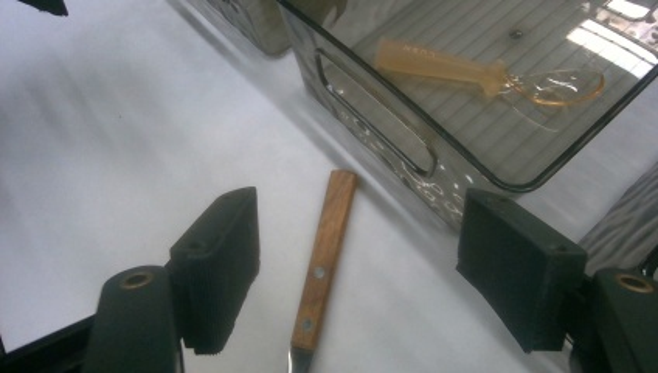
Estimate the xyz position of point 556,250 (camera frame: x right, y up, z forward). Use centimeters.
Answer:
(4.5, -1.3, 6.6)

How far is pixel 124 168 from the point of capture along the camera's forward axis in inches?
9.18

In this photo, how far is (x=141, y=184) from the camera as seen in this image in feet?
0.743

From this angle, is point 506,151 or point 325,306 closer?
point 325,306

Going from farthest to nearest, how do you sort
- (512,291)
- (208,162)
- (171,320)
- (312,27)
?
(208,162) > (312,27) > (512,291) > (171,320)

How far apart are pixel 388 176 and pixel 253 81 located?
12.2cm

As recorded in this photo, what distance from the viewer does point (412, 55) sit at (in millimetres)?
212

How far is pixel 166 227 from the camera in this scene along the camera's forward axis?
0.212 m

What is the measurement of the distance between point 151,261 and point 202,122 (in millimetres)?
99

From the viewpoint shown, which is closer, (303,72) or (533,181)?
(533,181)

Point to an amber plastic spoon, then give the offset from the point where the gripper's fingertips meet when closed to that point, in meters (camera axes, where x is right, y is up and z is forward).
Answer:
(489, 75), offset (0.091, 0.075, 0.096)

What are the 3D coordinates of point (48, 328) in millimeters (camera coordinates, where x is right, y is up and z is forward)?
(-165, -84, 198)

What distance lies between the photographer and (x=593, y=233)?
174mm

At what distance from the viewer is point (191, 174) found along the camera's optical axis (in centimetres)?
22.4

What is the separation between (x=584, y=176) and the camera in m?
0.187

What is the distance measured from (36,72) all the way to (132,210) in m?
0.173

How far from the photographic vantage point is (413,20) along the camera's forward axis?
243 millimetres

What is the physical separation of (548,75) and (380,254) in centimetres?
15.7
